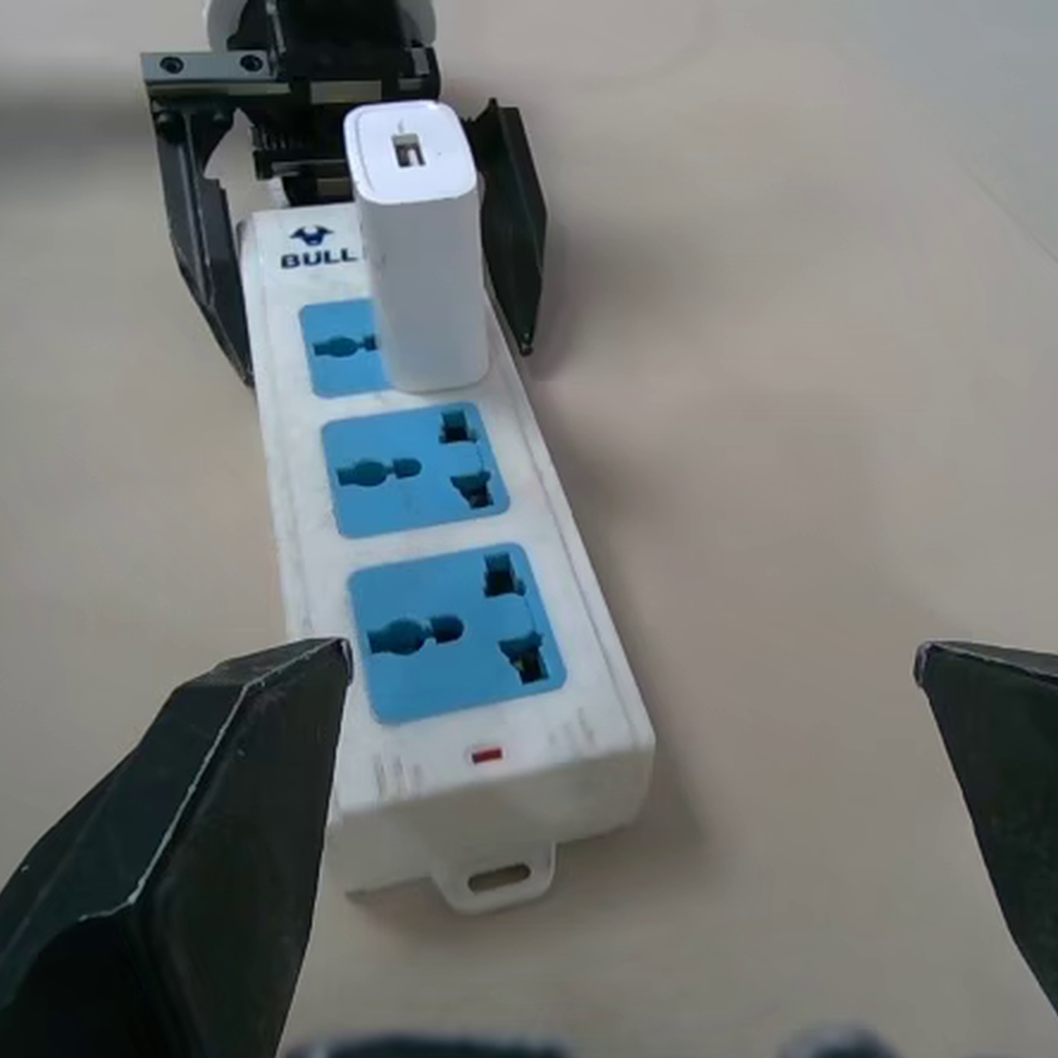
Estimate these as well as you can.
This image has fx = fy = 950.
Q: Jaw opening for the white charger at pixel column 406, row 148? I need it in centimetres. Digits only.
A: 2.3
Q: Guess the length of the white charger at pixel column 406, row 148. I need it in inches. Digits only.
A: 2.3
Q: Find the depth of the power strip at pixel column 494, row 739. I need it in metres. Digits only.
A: 0.157
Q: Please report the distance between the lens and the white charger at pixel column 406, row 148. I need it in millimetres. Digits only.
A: 189
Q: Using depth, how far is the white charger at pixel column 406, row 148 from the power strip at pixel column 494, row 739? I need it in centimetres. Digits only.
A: 11.9
